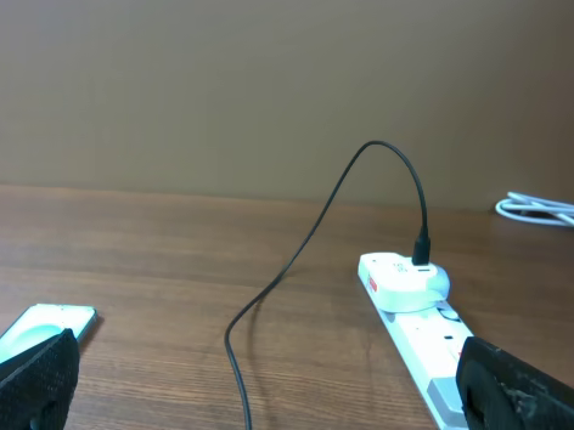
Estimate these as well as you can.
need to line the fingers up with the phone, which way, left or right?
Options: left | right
left

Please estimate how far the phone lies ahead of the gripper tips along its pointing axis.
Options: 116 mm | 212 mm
212 mm

